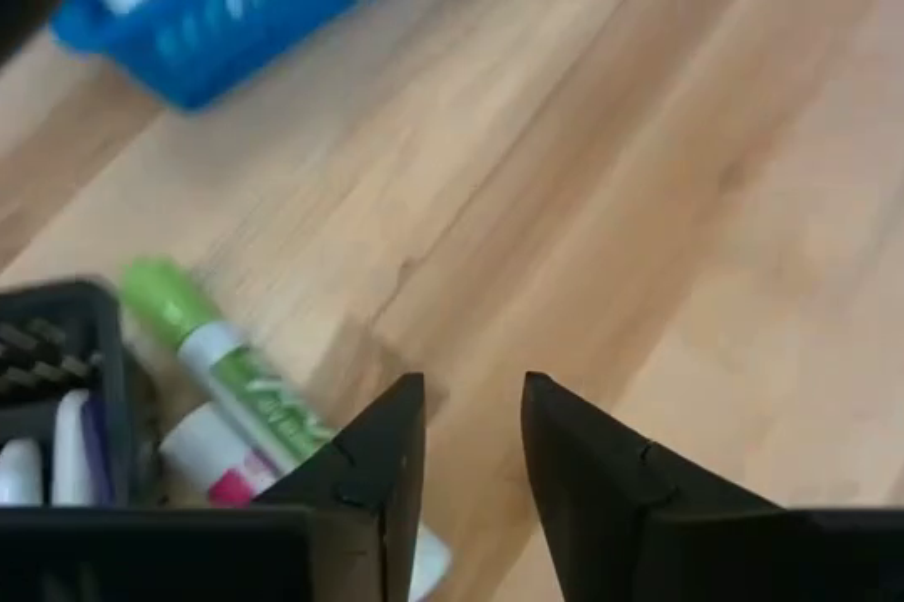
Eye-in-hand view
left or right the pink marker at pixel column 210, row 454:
Left.
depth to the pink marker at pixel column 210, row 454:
15.2 cm.
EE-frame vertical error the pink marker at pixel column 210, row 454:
Down: 3.6 cm.
